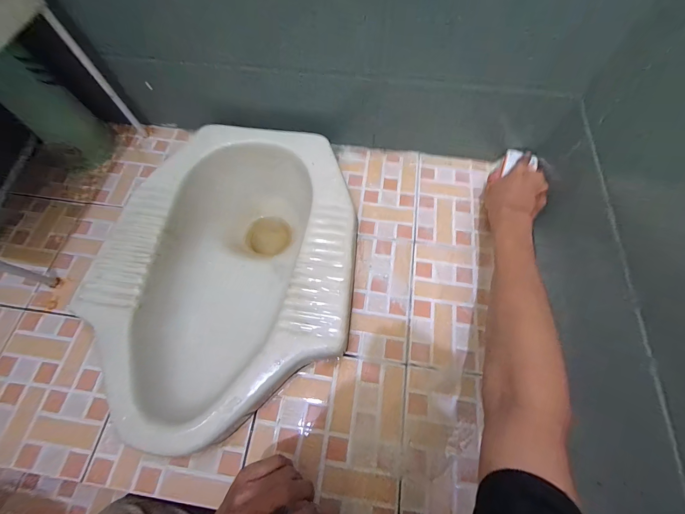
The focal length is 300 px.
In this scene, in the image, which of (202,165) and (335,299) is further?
(202,165)

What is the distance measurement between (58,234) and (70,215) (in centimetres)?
4.0

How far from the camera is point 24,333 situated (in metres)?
0.469

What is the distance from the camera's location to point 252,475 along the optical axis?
300 mm

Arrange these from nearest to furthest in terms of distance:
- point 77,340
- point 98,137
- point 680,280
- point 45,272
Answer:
1. point 680,280
2. point 77,340
3. point 45,272
4. point 98,137

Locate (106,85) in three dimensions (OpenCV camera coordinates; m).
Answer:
(-0.411, -0.299, 0.518)

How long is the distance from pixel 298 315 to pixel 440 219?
0.303 m

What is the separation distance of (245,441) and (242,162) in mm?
477

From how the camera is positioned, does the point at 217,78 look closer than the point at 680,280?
No

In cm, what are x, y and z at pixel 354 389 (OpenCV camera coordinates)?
(1.8, 18.6, 42.0)

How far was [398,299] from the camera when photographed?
47.1 cm

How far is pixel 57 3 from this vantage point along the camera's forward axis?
1.397ft

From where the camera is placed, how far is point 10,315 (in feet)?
1.563

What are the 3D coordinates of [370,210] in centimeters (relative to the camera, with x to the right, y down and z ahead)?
(5.1, -8.4, 53.8)

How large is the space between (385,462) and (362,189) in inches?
16.95

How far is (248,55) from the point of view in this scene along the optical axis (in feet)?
1.812

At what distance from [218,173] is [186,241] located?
145 millimetres

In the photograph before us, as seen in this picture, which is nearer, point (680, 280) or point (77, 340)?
point (680, 280)

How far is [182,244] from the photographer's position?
0.510 meters

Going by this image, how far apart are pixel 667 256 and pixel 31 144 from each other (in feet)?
3.303

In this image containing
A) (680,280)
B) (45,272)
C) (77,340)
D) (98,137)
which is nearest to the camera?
(680,280)

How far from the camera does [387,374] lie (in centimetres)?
42.6

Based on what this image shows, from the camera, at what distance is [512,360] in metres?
0.289
